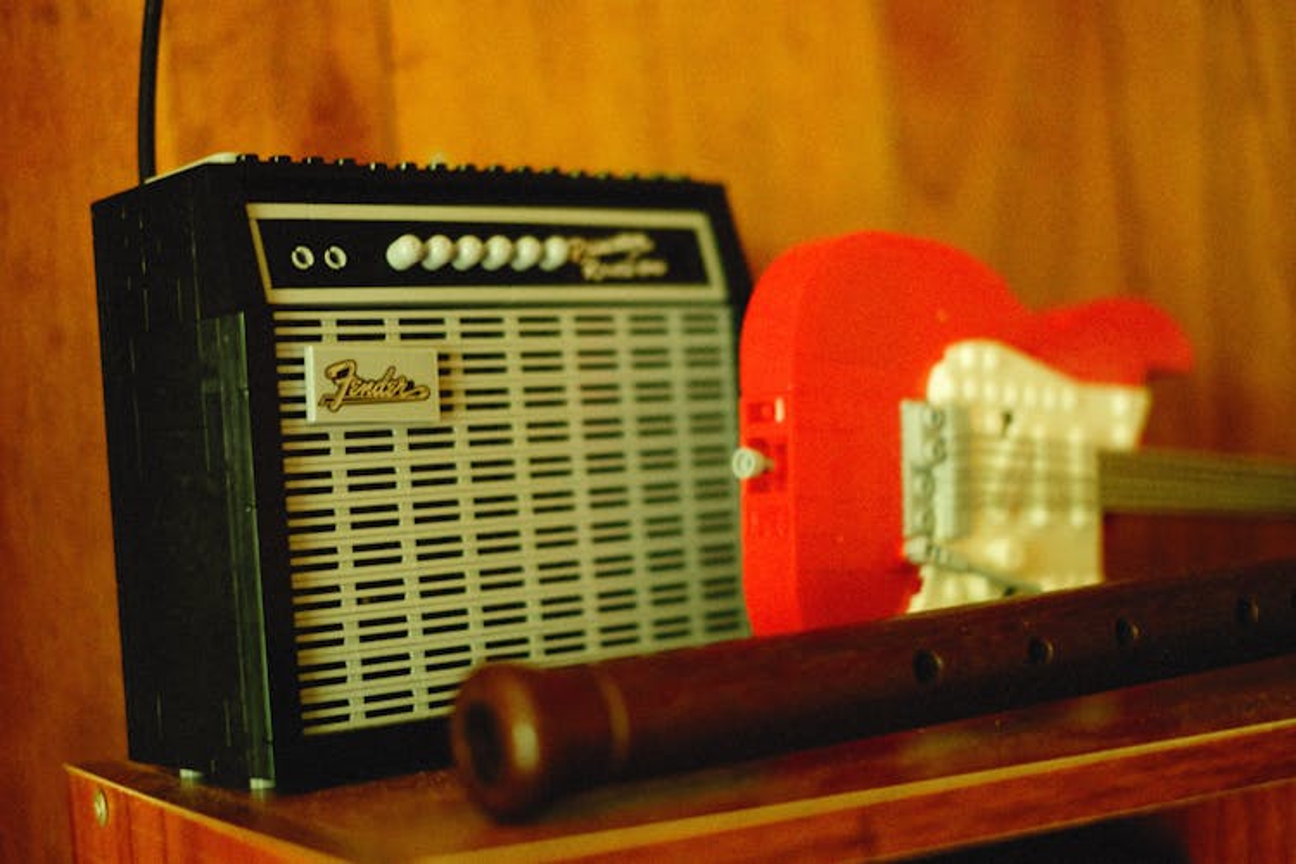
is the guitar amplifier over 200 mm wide Nope
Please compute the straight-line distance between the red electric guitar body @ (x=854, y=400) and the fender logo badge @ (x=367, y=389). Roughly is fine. Approximately 94 mm
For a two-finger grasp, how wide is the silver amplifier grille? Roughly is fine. Approximately 94 mm
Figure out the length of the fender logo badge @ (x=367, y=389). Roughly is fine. Approximately 23 mm
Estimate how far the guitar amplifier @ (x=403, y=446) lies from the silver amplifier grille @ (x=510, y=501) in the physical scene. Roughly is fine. Approximately 26 mm
